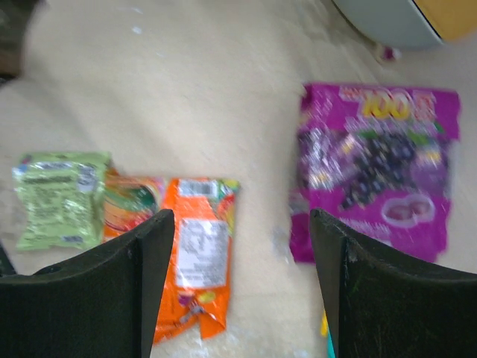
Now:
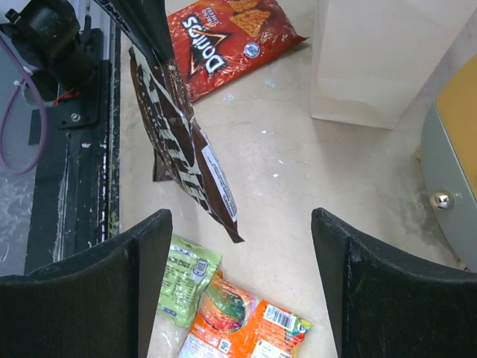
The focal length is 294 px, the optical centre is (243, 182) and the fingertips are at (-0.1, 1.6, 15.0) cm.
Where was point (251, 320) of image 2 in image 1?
[165, 204]
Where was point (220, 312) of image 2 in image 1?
[127, 212]
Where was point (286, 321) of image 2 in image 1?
[207, 189]
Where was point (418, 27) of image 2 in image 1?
out of view
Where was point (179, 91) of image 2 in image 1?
out of view
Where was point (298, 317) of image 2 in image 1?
[220, 179]
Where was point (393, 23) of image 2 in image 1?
out of view
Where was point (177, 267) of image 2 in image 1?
[56, 186]
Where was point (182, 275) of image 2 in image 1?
[67, 193]
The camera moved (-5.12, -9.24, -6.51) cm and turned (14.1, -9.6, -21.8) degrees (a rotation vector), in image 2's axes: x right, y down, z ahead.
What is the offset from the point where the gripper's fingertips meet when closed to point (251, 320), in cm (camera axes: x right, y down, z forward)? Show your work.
Match in image 1: (165, 204)
Lens distortion: small
Without the rotation = (165, 204) rotated by (-14.1, 9.6, 21.8) degrees = (197, 254)
Parallax in y = 254 - 320 = -66 px
Pixels from centre = 254 - 182 = 72 px
Depth = (focal length · move down - pixels from centre · move ahead) / parallax = (294 · (-9.24) - 72 · (-6.51)) / (-66) = (-2716.56 - (-468.72)) / (-66) = -2247.84 / (-66) = 34.1 cm
Right of the camera = (x - centre x) · depth / focal length = (251 - 243) · 34.1 / 294 = 0.9 cm
Down from the camera = (y - centre y) · depth / focal length = (320 - 182) · 34.1 / 294 = 16.0 cm
From the fingertips = (right, down, depth) - fingertips = (0.9, 16.0, 34.1) - (-0.1, 1.6, 15.0) = (1.0, 14.4, 19.1) cm
Between the fingers? no
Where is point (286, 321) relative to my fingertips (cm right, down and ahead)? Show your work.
Match in image 1: (207, 189)
Lens distortion: small
Without the rotation = (207, 189) rotated by (-14.1, 9.6, 21.8) degrees = (241, 256)
Parallax in y = 256 - 321 = -65 px
Pixels from centre = 256 - 182 = 74 px
Depth = (focal length · move down - pixels from centre · move ahead) / parallax = (294 · (-9.24) - 74 · (-6.51)) / (-65) = (-2716.56 - (-481.74)) / (-65) = -2234.82 / (-65) = 34.4 cm
Right of the camera = (x - centre x) · depth / focal length = (286 - 243) · 34.4 / 294 = 5.0 cm
Down from the camera = (y - centre y) · depth / focal length = (321 - 182) · 34.4 / 294 = 16.3 cm
From the fingertips = (right, down, depth) - fingertips = (5.0, 16.3, 34.4) - (-0.1, 1.6, 15.0) = (5.1, 14.7, 19.4) cm
Between the fingers? no
